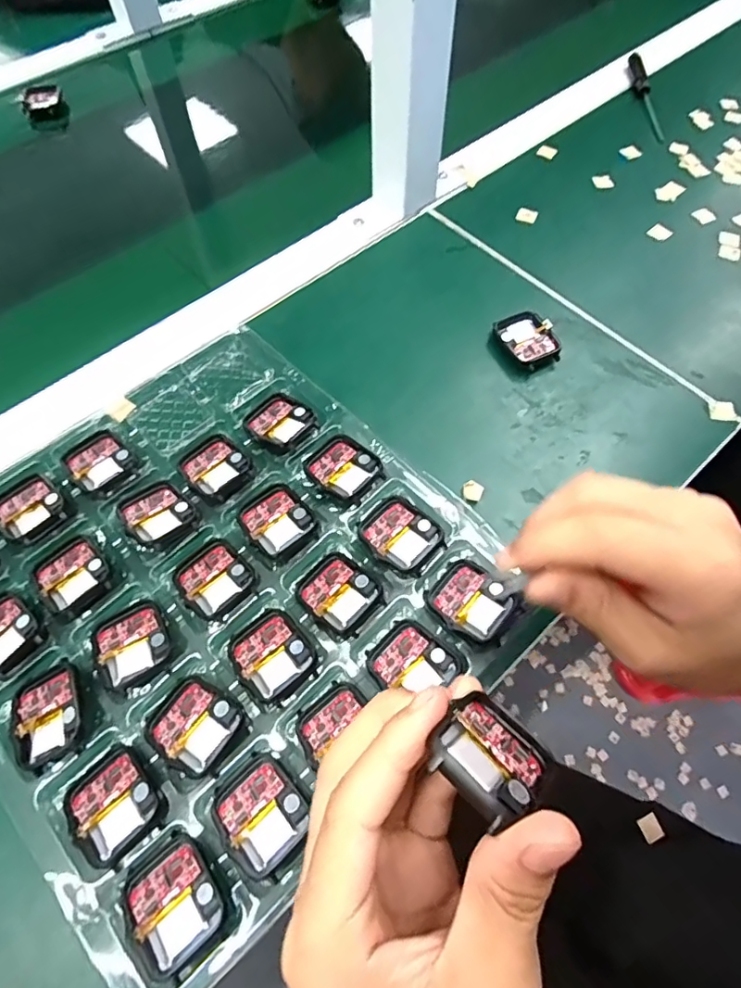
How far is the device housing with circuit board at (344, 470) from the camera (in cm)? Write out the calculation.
Edge pixels: (320, 492), (369, 449)
True size ≈ 4.0 cm
Size in pixels = √((369 - 320)² + (492 - 449)²) = 65 px
Focal length ≈ 520 px
Distance from the camera = focal length × true size / size in pixels = 520 × 4.0 / 65 = 32.0 cm
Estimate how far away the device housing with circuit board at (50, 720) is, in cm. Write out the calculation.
Edge pixels: (41, 676), (41, 773)
True size ≈ 4.8 cm
Size in pixels = 773 - 676 = 97 px
Distance from the camera = focal length × true size / size in pixels = 520 × 4.8 / 97 = 25.7 cm
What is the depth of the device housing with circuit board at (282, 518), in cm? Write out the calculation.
Edge pixels: (257, 498), (299, 550)
True size ≈ 3.9 cm
Size in pixels = √((299 - 257)² + (550 - 498)²) = 67 px
Distance from the camera = focal length × true size / size in pixels = 520 × 3.9 / 67 = 30.3 cm
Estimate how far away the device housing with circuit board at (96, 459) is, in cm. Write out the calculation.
Edge pixels: (74, 485), (124, 444)
True size ≈ 4.0 cm
Size in pixels = √((124 - 74)² + (485 - 444)²) = 65 px
Distance from the camera = focal length × true size / size in pixels = 520 × 4.0 / 65 = 32.0 cm
